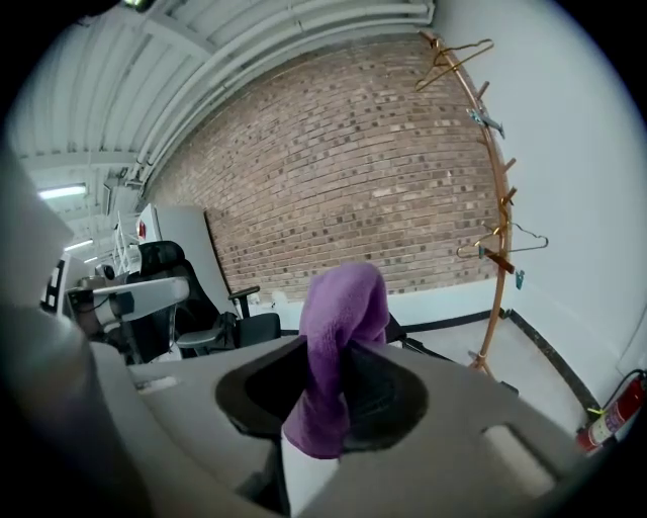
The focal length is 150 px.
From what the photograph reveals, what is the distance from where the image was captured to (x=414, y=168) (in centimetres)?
78.9

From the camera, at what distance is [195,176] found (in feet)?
3.919

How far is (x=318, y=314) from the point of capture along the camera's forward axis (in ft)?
0.319

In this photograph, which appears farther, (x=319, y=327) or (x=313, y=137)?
(x=313, y=137)

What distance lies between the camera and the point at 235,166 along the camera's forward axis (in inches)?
41.93

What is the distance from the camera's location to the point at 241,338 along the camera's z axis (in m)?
0.770

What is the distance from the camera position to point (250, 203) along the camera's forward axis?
3.708 feet

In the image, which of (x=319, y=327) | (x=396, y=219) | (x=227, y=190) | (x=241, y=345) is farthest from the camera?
(x=227, y=190)

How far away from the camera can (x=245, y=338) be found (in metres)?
0.767

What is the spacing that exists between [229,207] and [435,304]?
1860 millimetres

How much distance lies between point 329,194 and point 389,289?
79.1cm

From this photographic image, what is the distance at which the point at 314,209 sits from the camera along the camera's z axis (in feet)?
3.359

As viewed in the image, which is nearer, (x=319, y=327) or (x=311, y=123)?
(x=319, y=327)

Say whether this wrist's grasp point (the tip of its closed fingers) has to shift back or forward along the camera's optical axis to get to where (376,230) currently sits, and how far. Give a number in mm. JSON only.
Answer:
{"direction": "forward", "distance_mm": 856}

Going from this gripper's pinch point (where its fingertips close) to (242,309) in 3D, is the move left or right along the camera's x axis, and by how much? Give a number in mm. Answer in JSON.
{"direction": "left", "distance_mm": 581}

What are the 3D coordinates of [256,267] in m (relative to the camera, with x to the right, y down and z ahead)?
(-0.622, 0.060, 1.292)

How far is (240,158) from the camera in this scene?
40.72 inches

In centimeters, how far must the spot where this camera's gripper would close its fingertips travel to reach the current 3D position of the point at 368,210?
95.7

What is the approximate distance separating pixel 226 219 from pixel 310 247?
33.46 inches

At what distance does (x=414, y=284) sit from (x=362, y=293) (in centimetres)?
109.8

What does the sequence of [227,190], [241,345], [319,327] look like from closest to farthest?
[319,327] < [241,345] < [227,190]

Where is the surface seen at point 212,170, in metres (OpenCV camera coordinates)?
(-1.071, -0.856, 1.126)

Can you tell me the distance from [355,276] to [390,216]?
951mm

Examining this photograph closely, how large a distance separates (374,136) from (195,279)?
4.893 feet

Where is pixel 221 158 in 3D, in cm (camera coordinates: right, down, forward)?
(-94.1, -92.7, 107.1)

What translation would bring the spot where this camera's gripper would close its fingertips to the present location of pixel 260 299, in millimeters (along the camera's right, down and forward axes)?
(-630, 325, 1284)
